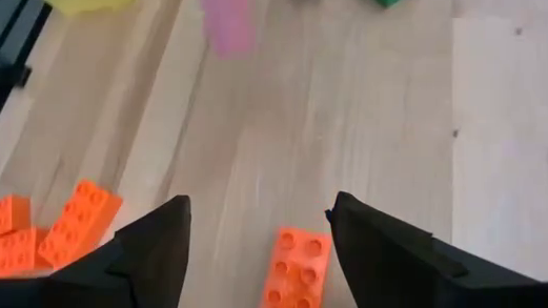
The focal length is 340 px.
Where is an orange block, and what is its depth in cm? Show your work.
Location: (295, 281)
Opposite edges: (265, 280), (322, 290)
Span in pixels = √((322 - 265)² + (290 - 280)²) = 58 px
Physical span ≈ 3.2 cm
Distance from the camera = focal length · physical span / span in pixels = 340 · 3.2 / 58 = 18.8 cm
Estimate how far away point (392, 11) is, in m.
0.26
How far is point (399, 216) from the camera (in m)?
0.20
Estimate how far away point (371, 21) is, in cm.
26.1
